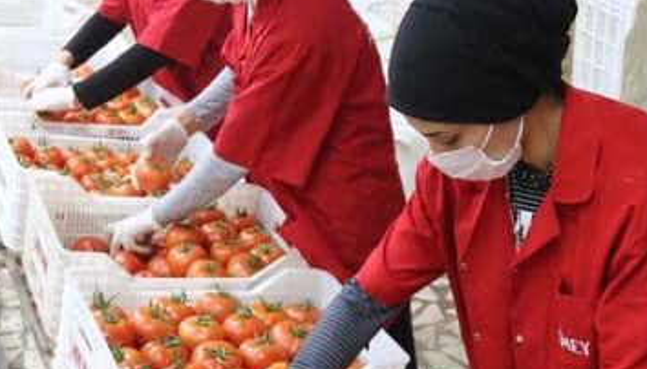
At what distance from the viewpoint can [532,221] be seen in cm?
169

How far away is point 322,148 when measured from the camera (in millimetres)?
2670

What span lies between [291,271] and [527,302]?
915mm

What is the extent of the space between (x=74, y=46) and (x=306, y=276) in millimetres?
1590

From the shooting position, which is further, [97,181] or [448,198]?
[97,181]

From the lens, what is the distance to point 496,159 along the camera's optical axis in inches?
64.7

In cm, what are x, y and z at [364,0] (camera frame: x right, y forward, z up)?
(21, 548, 94)

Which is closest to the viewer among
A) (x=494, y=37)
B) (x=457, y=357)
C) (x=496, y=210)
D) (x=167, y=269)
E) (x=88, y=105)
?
(x=494, y=37)

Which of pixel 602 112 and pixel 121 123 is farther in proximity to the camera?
pixel 121 123

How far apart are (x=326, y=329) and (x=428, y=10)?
0.69 metres

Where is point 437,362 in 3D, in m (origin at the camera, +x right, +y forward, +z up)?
(0.44, 4.10, -0.69)

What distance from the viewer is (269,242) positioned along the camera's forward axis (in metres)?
2.86

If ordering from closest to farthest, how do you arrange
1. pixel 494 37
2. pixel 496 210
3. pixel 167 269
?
pixel 494 37 < pixel 496 210 < pixel 167 269

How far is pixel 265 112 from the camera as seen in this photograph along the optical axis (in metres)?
2.53

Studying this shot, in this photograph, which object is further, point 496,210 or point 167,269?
point 167,269

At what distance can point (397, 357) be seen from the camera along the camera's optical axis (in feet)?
6.99

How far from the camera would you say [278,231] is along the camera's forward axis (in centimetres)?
285

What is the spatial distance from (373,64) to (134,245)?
2.54ft

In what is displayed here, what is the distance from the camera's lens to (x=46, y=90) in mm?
3483

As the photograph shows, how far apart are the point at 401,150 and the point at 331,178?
179cm

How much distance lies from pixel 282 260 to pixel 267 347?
14.7 inches

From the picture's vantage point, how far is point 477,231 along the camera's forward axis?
1.79 m

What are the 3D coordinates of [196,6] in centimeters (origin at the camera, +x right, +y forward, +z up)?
(-38, 321, 53)
